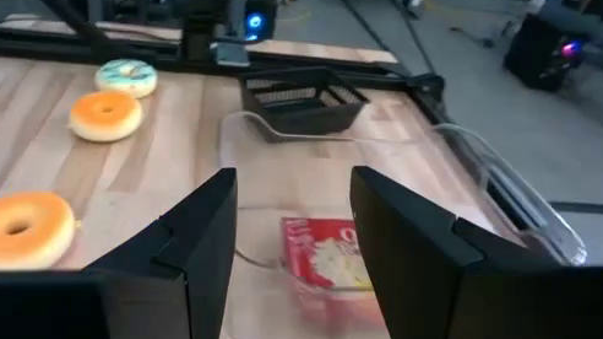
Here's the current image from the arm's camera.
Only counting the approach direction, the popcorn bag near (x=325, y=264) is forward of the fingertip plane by 173 millimetres.
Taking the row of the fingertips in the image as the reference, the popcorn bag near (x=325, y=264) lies below it.
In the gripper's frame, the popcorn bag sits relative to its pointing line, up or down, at 171 millimetres down.
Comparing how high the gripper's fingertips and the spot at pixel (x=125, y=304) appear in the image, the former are higher.
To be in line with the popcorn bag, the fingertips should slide 38 millimetres right.
